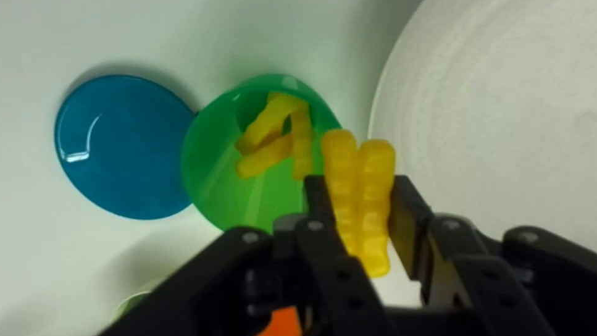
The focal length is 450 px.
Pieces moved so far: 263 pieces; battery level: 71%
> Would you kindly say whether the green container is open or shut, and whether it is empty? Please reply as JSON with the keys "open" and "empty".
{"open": true, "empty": false}
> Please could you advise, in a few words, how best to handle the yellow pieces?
Grip them gently, without squeezing hard.
> Report the depth value at the large beige plate seen at (528, 97).
approximately 10.3 inches
> Please tell me whether the blue round lid seen at (123, 147) or the spot seen at (219, 171) is farther from the camera.
the blue round lid
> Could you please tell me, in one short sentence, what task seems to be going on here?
A gripper seems to be moving yellow stick-like pieces between a green container and a white plate.
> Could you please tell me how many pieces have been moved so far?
263 pieces
